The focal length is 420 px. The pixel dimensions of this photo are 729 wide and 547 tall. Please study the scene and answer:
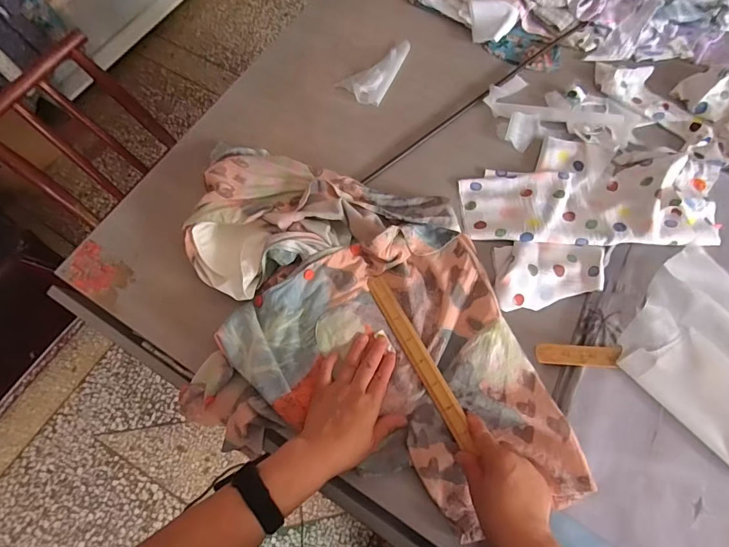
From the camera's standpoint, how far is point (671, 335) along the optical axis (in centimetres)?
54.7

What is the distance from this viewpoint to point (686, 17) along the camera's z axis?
0.761 m

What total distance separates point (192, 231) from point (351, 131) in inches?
12.29

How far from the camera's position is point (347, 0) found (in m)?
0.838

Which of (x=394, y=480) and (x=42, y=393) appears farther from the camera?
(x=42, y=393)

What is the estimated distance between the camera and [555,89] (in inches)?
28.74

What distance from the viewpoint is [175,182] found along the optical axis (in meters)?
0.687

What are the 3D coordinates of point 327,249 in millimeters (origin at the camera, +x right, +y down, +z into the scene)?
(-53, -34, 604)

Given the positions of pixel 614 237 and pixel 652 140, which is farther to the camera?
pixel 652 140

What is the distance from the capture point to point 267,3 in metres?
2.120

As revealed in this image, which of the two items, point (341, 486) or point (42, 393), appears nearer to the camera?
point (341, 486)

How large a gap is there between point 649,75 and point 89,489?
1750 mm

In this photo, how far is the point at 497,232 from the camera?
0.626m

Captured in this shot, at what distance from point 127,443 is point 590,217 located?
1.425 metres

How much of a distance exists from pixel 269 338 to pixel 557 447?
0.385 meters

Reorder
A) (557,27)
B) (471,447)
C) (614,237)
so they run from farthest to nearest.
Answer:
(557,27) > (614,237) > (471,447)

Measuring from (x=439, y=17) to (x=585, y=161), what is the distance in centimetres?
40.3

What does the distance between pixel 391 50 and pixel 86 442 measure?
142.7cm

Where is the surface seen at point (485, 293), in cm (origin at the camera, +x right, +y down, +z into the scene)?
(16.7, 2.7, 58.7)

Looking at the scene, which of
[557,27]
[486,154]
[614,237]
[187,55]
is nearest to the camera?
[614,237]

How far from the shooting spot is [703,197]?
61.7cm

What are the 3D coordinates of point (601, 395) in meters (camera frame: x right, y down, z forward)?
(0.297, 0.153, 0.530)

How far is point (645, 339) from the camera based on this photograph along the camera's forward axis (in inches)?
21.49
